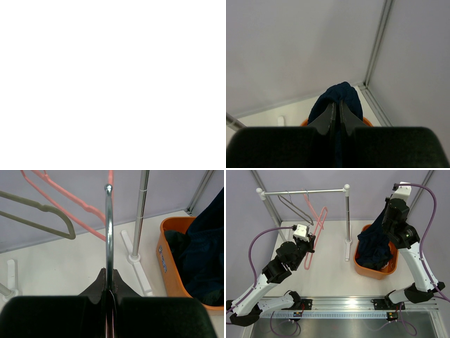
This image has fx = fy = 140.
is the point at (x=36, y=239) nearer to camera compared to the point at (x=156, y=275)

no

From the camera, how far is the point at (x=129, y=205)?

Roughly 749 mm from the viewpoint.

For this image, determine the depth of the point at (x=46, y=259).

That's 649 mm.

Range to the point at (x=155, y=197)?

I'd estimate 762 mm.

